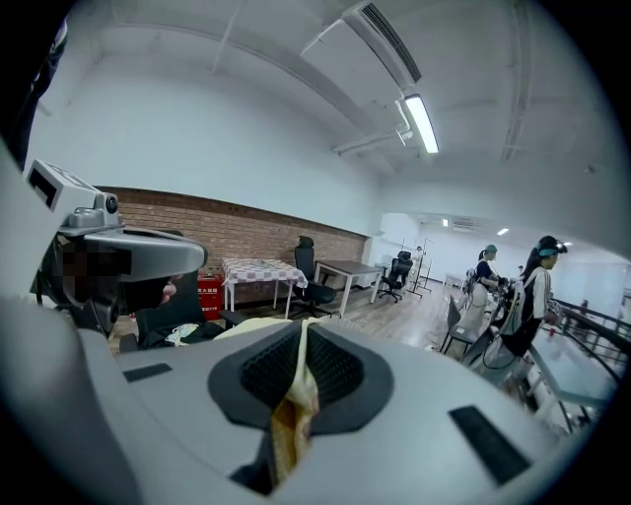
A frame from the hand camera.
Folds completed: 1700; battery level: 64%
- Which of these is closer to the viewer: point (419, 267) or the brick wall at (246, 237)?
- The brick wall at (246, 237).
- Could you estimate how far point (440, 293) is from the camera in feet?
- 13.6 ft.
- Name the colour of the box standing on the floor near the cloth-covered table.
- The box is red.
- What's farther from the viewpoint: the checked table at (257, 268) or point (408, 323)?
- Point (408, 323).
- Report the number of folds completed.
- 1700 folds
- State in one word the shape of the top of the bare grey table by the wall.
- Rectangular
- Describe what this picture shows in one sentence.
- A wide-angle view from a gripper shows a large white-walled room with tables, office chairs, a section of brick wall, and people in caps standing on the right.
